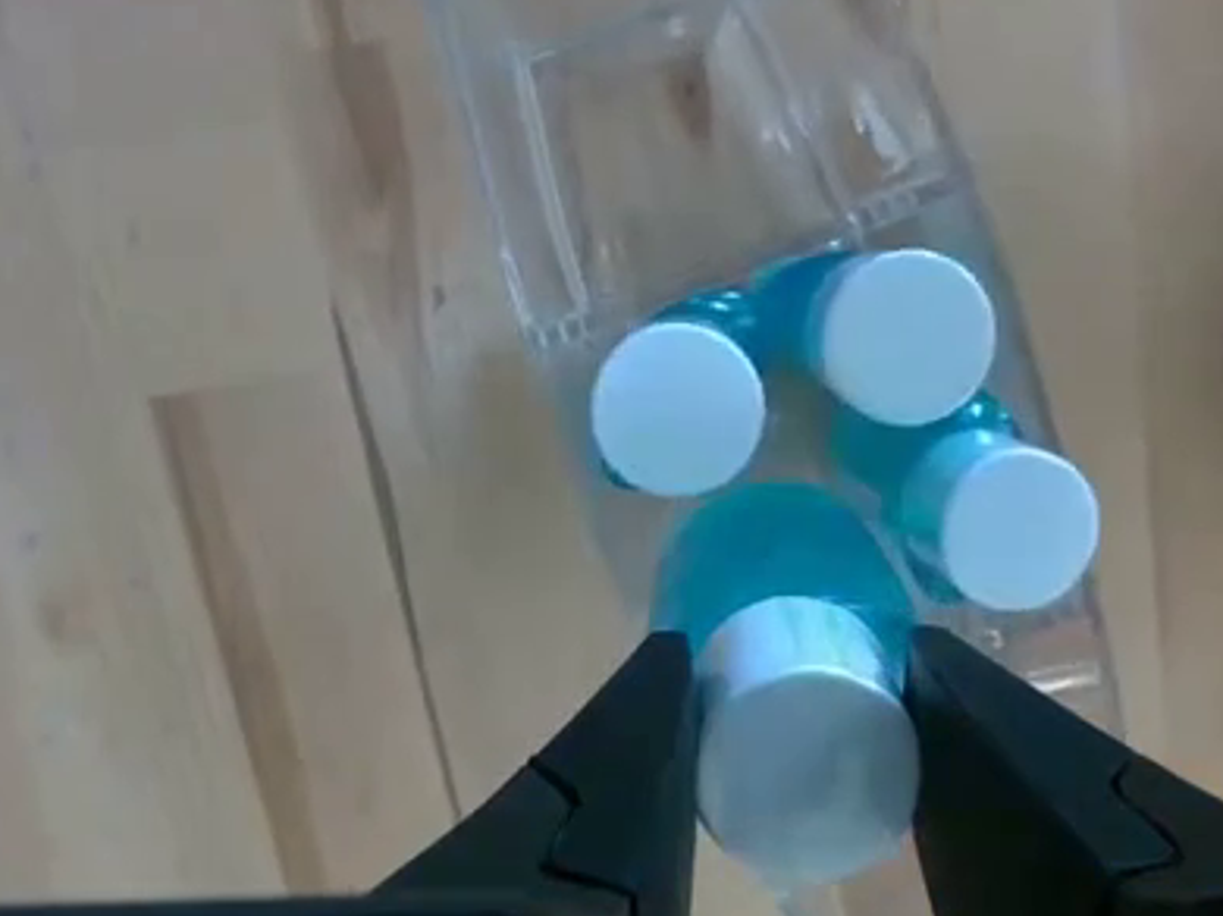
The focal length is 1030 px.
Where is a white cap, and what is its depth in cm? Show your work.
Position in the image: (810, 745)
Edge pixels: (807, 600), (807, 886)
Apparent span = 886 - 600 = 286 px
True span ≈ 2.8 cm
Depth = focal length · true span / apparent span = 1030 · 2.8 / 286 = 10.1 cm
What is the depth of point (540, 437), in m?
0.228
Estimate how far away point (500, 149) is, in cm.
21.5
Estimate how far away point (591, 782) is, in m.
0.071
